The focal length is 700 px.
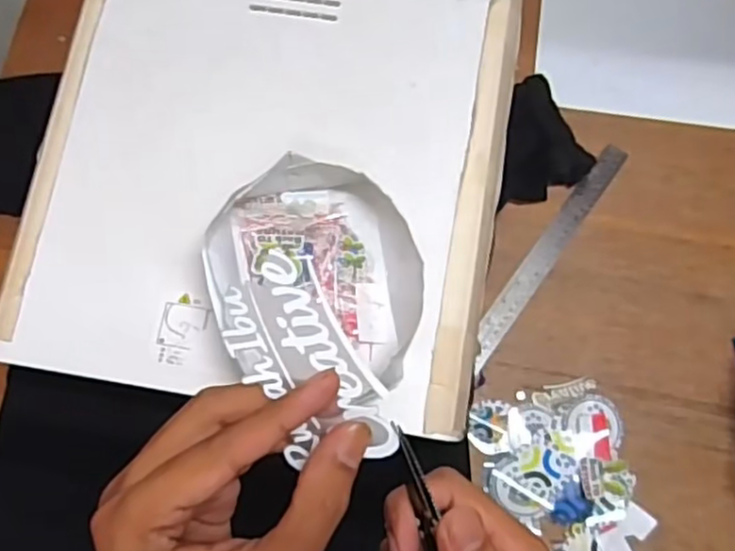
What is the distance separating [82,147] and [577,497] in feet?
1.884

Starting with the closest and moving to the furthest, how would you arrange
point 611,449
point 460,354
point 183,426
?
point 183,426
point 460,354
point 611,449

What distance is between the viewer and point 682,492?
709 mm

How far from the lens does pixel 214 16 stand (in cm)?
65.5

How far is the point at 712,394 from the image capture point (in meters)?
0.739

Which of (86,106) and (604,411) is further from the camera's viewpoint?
(604,411)

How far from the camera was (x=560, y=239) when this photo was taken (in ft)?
2.553

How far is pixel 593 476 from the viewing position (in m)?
0.700

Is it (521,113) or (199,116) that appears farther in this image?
(521,113)

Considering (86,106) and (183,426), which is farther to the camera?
(86,106)

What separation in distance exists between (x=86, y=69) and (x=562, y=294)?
20.70 inches

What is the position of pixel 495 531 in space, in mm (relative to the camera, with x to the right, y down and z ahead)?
(52, 106, 286)

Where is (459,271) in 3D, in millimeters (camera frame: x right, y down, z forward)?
(75, -2, 591)

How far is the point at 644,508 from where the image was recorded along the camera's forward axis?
704 mm

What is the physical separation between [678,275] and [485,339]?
0.711 ft

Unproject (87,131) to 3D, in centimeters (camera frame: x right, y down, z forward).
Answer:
(-25.3, -12.8, 61.9)

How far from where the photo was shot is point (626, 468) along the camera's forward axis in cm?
70.1

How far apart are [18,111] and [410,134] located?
1.554 ft

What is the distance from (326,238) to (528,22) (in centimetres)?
44.7

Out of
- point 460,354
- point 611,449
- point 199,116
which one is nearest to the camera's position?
point 460,354

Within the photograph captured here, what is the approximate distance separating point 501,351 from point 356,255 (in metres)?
0.236

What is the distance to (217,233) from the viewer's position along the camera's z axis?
1.837 ft

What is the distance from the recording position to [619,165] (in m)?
0.807
